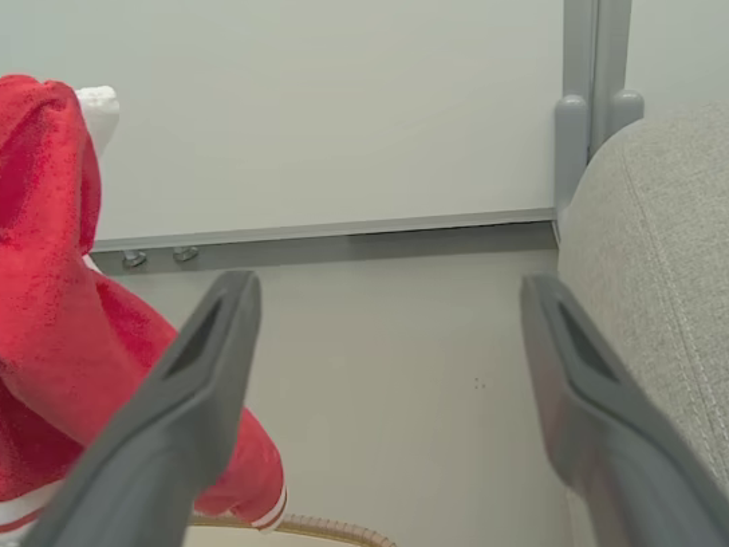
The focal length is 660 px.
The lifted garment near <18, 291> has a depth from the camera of 230mm.
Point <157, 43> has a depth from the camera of 812mm.
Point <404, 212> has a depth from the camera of 925mm.
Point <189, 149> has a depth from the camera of 899mm.
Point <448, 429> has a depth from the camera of 715mm.
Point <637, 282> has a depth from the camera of 378mm.
